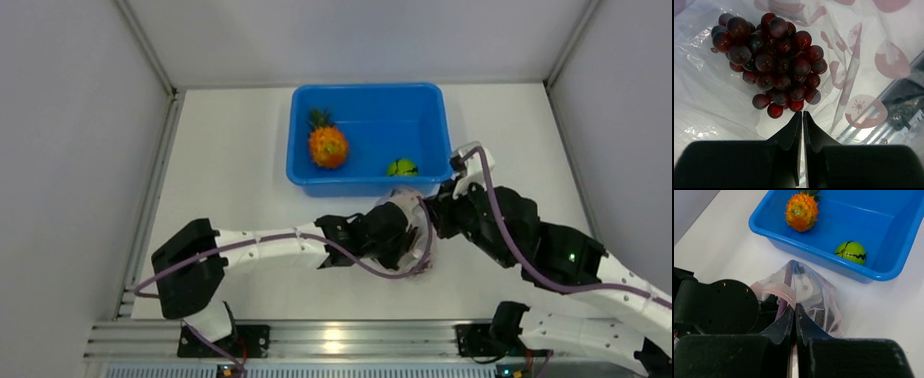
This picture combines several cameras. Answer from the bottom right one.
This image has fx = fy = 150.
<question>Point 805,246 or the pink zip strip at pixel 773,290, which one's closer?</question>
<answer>That's the pink zip strip at pixel 773,290.</answer>
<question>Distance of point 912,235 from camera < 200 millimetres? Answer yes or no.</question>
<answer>No</answer>
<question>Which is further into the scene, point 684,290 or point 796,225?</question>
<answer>It would be point 796,225.</answer>
